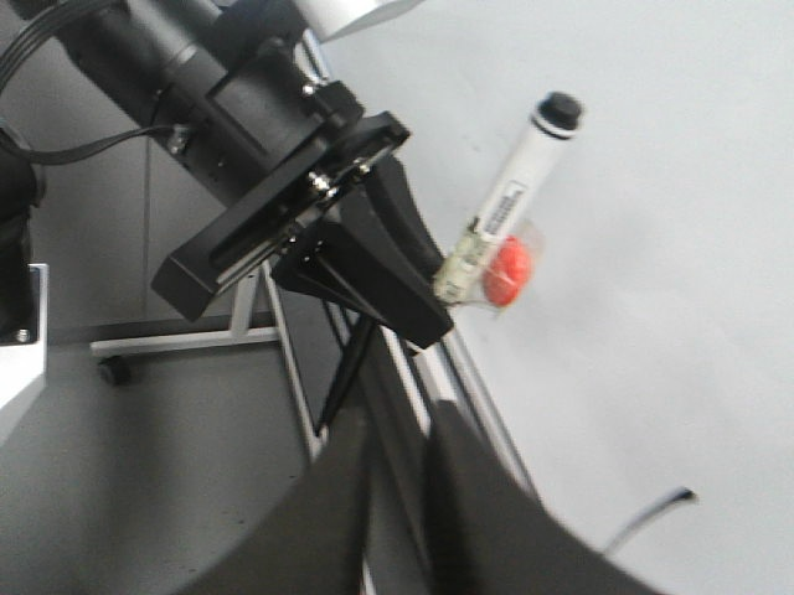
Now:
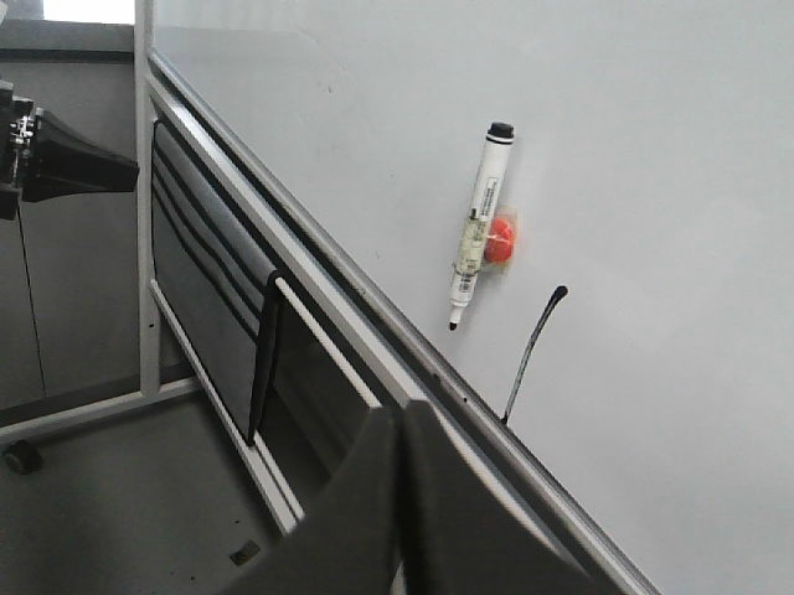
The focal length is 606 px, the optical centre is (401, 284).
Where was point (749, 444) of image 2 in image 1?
out of view
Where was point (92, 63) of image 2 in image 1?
hidden
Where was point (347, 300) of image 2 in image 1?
[442, 358]
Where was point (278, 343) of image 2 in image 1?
[363, 357]
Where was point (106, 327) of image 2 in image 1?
hidden
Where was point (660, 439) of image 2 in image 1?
out of view
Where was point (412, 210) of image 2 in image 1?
[535, 312]
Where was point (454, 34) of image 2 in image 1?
[636, 152]
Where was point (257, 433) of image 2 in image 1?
[326, 425]
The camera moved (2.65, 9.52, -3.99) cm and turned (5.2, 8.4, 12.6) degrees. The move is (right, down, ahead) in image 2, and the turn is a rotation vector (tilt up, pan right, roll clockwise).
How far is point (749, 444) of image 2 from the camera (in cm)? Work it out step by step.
In image 1: out of view, so can't triangulate
Estimated depth ≈ 27.3 cm
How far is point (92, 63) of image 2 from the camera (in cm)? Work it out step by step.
In image 1: hidden, so can't triangulate
Estimated depth ≈ 84.3 cm
